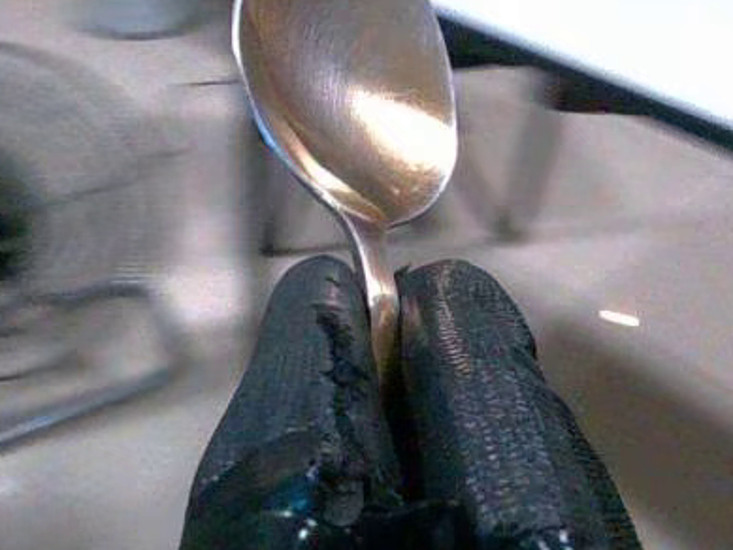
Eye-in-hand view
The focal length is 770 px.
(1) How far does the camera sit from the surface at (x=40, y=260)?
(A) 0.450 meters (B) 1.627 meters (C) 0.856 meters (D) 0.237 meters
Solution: (C)
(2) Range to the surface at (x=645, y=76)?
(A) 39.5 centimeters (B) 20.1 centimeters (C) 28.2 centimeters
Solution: (A)
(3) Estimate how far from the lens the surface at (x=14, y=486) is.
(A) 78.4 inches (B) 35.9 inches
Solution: (B)
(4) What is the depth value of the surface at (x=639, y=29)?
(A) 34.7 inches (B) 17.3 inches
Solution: (B)
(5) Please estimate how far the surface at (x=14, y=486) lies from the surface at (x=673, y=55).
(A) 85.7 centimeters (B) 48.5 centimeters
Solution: (A)
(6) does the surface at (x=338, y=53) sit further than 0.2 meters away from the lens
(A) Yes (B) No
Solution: (B)
